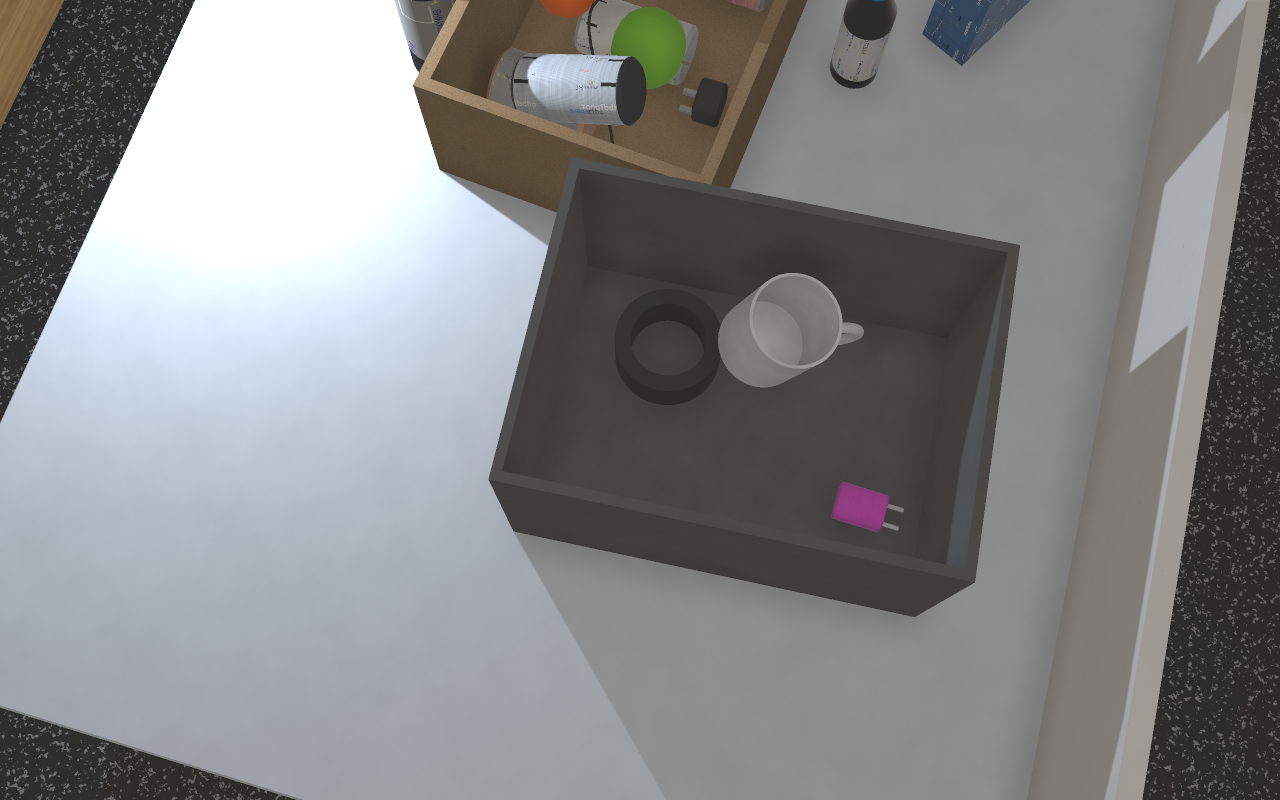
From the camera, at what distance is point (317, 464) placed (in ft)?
4.043

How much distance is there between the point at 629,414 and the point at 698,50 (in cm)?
43.1

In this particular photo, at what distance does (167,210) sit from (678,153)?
0.551 metres

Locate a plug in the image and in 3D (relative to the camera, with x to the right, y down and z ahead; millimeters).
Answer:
[862, 507], at (216, 104, 1193)

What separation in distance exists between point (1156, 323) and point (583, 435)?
55.8 centimetres

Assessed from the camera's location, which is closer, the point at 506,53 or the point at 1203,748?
the point at 506,53

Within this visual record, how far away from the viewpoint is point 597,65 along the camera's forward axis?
1.183m

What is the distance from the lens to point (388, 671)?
1.173 m

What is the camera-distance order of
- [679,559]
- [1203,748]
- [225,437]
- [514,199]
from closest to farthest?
[679,559] < [225,437] < [514,199] < [1203,748]

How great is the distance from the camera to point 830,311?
3.779ft

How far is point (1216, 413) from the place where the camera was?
218.0cm

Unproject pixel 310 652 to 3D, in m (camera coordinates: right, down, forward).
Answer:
(-0.316, 0.242, 1.177)

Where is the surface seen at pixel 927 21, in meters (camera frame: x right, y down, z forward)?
(0.318, -0.418, 1.358)

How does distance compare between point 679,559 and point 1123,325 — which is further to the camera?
point 1123,325

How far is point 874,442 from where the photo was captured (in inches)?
48.78

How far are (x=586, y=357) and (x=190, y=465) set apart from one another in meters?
0.411

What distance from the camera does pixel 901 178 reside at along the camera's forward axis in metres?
1.330

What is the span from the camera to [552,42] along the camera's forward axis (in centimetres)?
137.4
